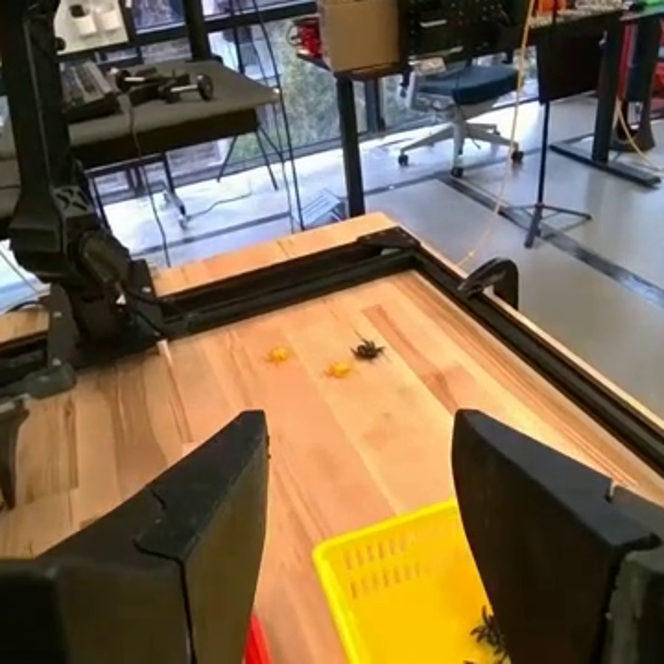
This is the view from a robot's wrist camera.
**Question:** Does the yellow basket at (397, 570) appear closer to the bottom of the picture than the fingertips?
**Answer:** Yes.

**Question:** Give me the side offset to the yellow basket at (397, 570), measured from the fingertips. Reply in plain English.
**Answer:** It's 1.6 inches right.

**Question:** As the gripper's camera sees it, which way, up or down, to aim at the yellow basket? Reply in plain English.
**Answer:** Go down to aim at the yellow basket.

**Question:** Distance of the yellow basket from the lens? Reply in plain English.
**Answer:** Roughly 14.5 inches from the viewpoint.

